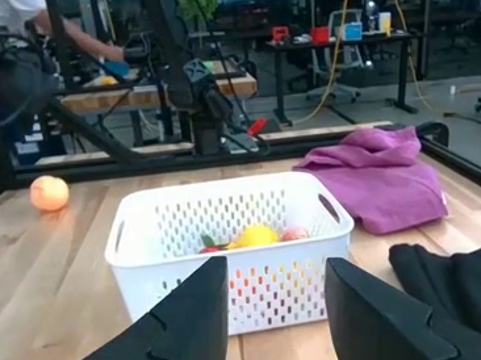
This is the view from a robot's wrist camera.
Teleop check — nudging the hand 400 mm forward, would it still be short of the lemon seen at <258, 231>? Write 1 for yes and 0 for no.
0
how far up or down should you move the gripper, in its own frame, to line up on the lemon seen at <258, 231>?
down by 111 mm
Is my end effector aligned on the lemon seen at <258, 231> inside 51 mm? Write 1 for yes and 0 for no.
0
